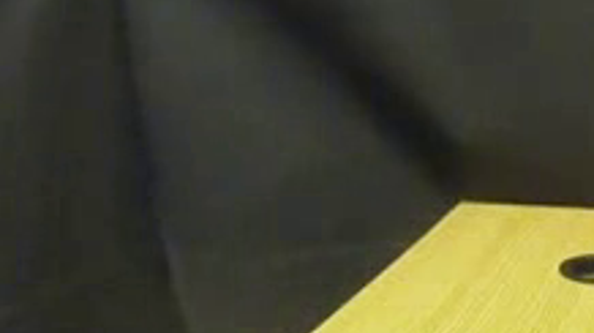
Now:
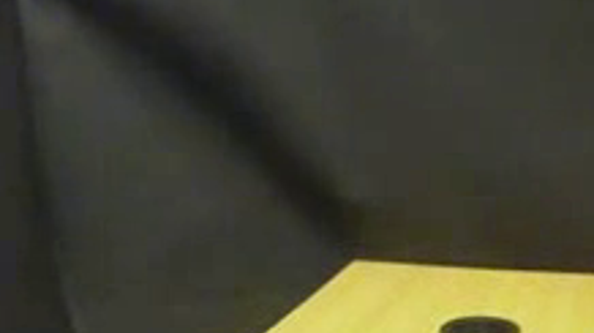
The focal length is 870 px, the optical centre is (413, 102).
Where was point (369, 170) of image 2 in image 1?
[479, 108]
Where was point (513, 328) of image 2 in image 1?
out of view
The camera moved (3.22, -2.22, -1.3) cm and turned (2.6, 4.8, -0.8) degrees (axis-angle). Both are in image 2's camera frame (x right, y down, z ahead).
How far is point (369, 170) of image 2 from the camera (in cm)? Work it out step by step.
Same point in image 1: (479, 108)
Lens distortion: too large to triangulate
Depth by eye ~ 71.1 cm
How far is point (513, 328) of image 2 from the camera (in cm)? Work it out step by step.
Same point in image 1: out of view, so can't triangulate
Depth by eye ~ 59.7 cm
